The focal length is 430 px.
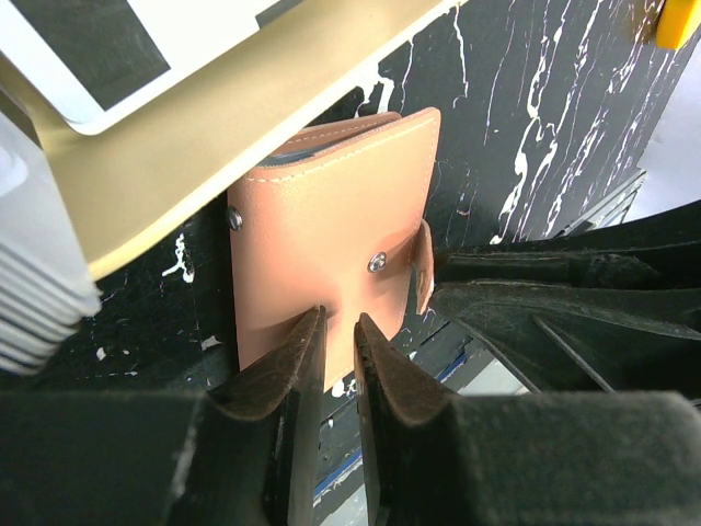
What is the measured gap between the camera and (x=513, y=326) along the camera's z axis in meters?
0.153

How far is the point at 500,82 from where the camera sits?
0.195m

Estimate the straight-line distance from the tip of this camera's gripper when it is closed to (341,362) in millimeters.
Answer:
32

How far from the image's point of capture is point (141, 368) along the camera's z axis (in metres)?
0.124

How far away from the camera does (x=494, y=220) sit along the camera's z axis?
27.2cm

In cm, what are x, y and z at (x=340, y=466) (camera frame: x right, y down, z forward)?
(-0.2, 13.2, 28.3)

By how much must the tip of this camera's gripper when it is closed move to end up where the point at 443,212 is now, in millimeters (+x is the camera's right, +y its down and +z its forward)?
(52, -46, 65)

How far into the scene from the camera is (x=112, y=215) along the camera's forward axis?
5.8 centimetres

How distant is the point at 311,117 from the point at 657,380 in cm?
15.1

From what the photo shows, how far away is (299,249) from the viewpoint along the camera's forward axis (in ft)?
0.396

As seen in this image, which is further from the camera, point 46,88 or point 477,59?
point 477,59

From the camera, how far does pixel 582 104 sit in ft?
0.946

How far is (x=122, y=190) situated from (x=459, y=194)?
18.3cm

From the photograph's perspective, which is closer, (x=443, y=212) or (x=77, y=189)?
(x=77, y=189)

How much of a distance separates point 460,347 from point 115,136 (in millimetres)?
328

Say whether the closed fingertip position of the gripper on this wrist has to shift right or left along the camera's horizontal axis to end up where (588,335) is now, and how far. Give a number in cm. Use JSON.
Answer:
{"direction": "right", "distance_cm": 8.7}

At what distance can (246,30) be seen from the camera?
7.4 centimetres

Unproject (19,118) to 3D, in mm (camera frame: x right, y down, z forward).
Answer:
(-47, -21, 61)

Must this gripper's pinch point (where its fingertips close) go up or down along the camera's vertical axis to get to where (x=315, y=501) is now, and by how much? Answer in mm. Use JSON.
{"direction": "down", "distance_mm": 131}

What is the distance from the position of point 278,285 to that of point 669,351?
0.434 ft

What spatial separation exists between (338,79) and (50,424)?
2.34 inches

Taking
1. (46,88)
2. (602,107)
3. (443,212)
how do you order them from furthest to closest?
(602,107)
(443,212)
(46,88)

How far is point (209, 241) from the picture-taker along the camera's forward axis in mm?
120

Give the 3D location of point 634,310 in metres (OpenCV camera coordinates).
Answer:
(0.090, 0.014, 0.131)

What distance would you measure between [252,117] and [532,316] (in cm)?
12.0

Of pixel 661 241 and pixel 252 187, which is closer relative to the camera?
pixel 252 187

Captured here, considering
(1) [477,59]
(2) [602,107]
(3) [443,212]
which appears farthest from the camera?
(2) [602,107]
